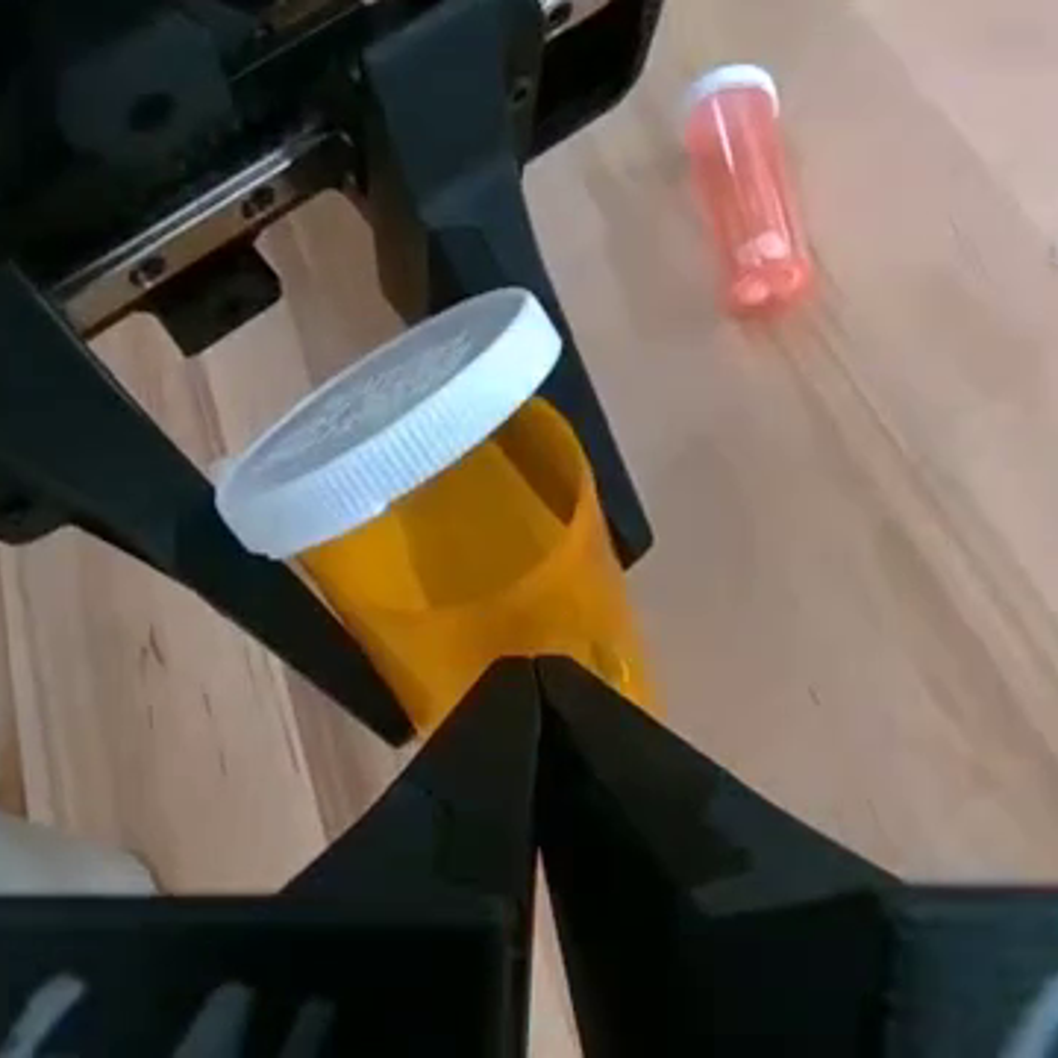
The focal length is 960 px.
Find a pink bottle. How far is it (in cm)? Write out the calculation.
Pixel: (742, 186)
Edge pixels: (721, 67), (770, 306)
Size in the image = √((770 − 721)² + (306 − 67)²) = 244 px
Physical size ≈ 6.4 cm
Depth = focal length × physical size ÷ size in the image = 960 × 6.4 ÷ 244 = 25.2 cm
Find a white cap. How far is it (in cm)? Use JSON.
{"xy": [742, 74], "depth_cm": 24.5}
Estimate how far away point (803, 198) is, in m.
0.26
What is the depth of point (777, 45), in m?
0.28
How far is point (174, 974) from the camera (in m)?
0.04
